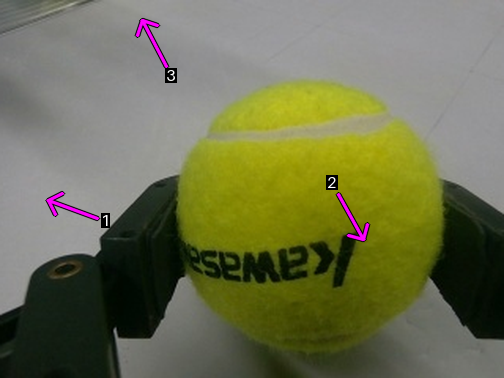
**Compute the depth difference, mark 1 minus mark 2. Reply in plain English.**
110 mm.

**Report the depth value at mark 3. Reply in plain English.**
The depth is 288 mm.

